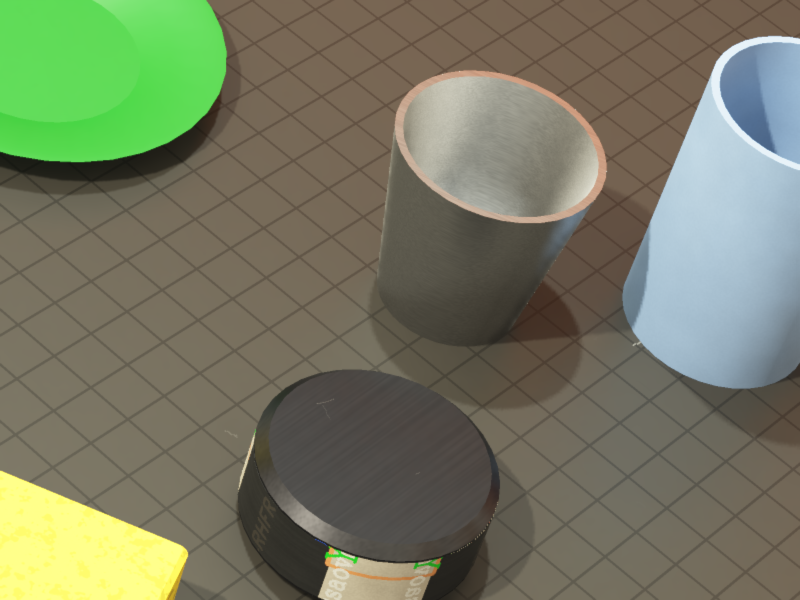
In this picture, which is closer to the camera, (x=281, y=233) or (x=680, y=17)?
(x=281, y=233)

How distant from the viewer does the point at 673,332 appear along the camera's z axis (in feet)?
3.917

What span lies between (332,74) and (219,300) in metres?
0.140

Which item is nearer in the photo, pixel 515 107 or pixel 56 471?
pixel 56 471

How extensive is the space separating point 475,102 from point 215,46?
0.395ft

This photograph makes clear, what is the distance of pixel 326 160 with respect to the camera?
4.058 ft

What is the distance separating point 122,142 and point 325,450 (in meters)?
0.175

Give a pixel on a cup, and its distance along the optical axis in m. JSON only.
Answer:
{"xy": [490, 166], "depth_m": 1.197}

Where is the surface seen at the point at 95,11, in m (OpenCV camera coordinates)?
(-0.118, -0.112, 1.258)

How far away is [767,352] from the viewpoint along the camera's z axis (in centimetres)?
119.2

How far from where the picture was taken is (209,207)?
120.3 centimetres

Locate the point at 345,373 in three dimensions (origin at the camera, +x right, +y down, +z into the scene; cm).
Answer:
(-1.9, 2.5, 111.1)

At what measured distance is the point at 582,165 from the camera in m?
1.168

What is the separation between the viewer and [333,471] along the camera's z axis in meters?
1.078

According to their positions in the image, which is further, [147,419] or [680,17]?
[680,17]

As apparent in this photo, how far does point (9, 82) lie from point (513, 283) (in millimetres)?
211

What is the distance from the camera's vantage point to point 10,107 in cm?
120.9

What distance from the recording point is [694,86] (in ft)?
4.337
